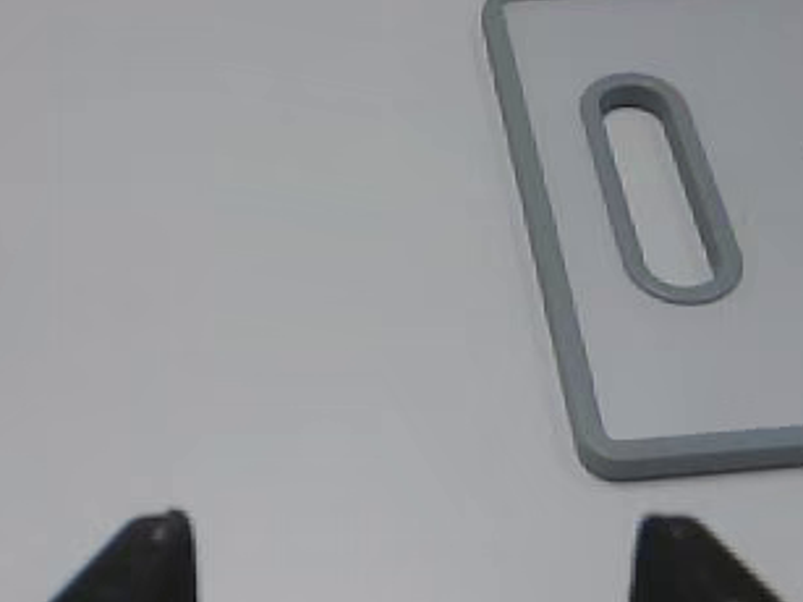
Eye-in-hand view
Determine the physical width of the grey handle. Tell me briefly.
Answer: roughly 4.1 cm
From the camera, how far is the grey handle? Answer in a sentence.
Answer: It's 48.6 cm away.
